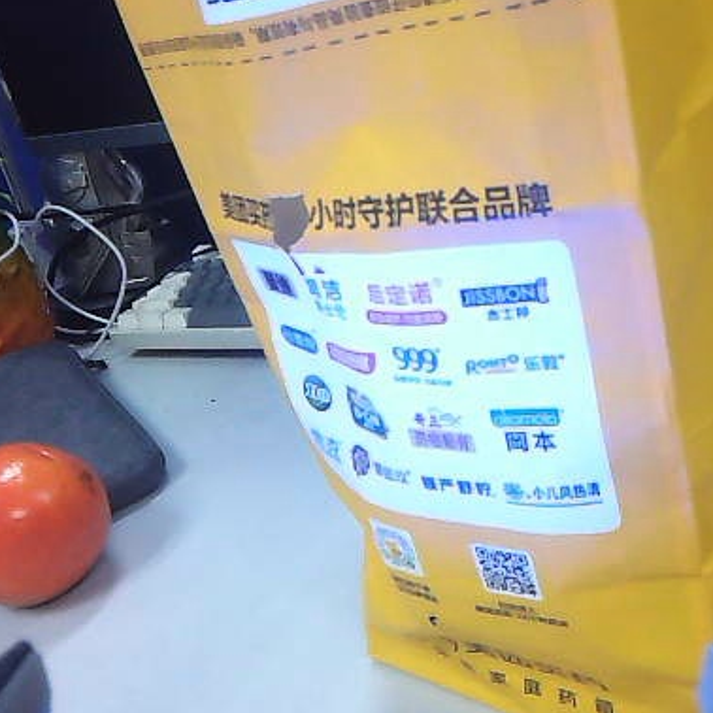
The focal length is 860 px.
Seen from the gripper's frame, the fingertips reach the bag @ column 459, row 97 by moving 0.7 centimetres to the right, 2.5 centimetres up and 12.3 centimetres forward.
